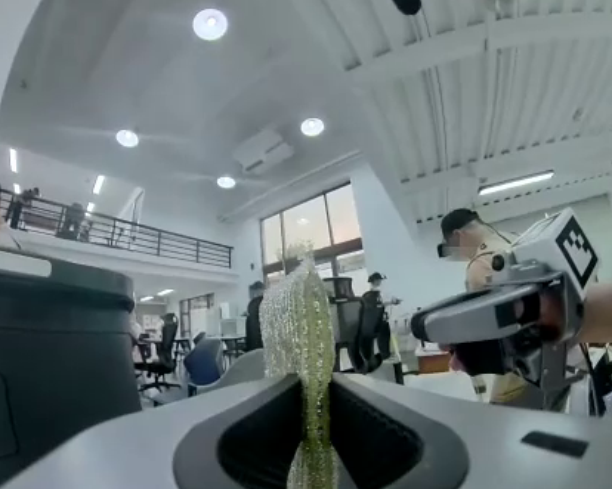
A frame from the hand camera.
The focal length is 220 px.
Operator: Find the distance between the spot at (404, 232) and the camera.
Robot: 463.6 centimeters
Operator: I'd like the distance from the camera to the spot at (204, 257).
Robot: 590.3 centimeters
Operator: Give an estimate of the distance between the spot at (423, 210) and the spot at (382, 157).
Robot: 246.6 centimeters
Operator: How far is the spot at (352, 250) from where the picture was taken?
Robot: 530.6 centimeters
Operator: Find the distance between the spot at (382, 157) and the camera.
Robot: 213.7 centimeters
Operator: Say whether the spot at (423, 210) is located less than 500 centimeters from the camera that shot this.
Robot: Yes
